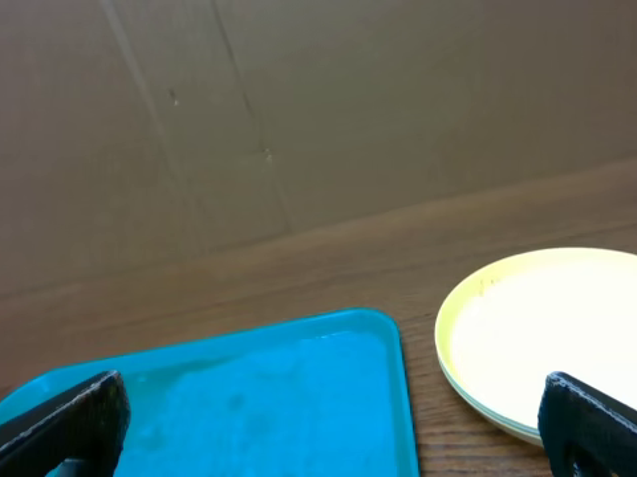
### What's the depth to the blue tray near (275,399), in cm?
34.9cm

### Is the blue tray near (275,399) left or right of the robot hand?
Left

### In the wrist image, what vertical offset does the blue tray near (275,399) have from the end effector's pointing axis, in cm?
Down 19.4cm

